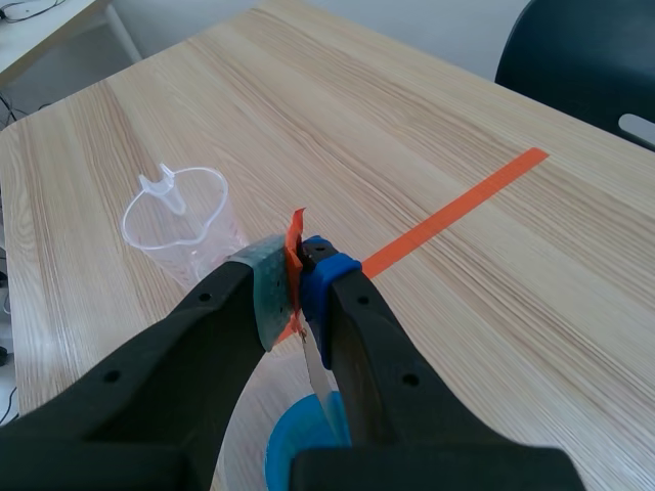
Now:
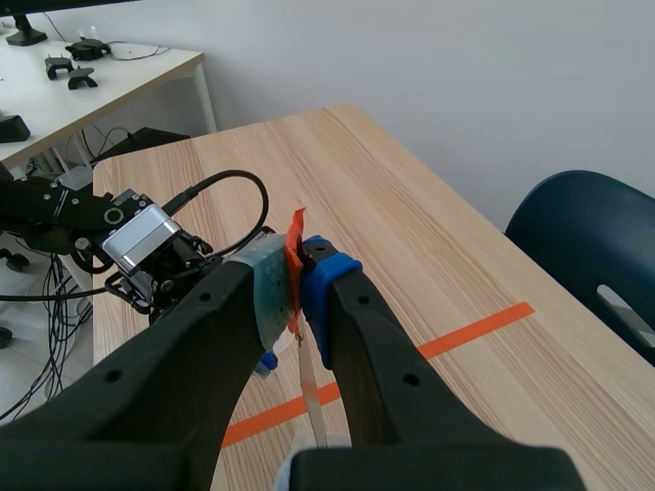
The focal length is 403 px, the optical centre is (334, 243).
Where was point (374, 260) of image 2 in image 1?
[335, 147]
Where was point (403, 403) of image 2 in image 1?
on the gripper
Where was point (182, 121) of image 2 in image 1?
hidden
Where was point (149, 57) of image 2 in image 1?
[49, 10]
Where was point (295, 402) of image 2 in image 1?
hidden
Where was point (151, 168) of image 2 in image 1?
[64, 121]
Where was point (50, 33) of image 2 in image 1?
out of view
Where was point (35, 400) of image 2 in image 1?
hidden
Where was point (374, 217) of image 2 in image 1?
[328, 102]
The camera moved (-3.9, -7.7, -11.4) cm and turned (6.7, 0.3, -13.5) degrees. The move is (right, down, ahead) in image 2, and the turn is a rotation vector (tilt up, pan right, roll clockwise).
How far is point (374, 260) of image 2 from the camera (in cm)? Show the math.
In image 1: (335, 147)
Lens distortion: small
Corrected for the turn = (335, 147) rotated by (-6.7, -0.3, 13.5) degrees = (349, 198)
Disparity in y = 198 - 260 = -62 px
Pixels from centre = 198 - 243 = -45 px
Depth = (focal length · move down - pixels from centre · move ahead) / disparity = (403 · (-7.7) - (-45) · (-11.4)) / (-62) = (-3103.1 - 513) / (-62) = -3616.1 / (-62) = 58.3 cm
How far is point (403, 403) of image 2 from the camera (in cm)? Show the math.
In image 1: it moves with the camera, so can't triangulate
Estimated depth ≈ 6.1 cm
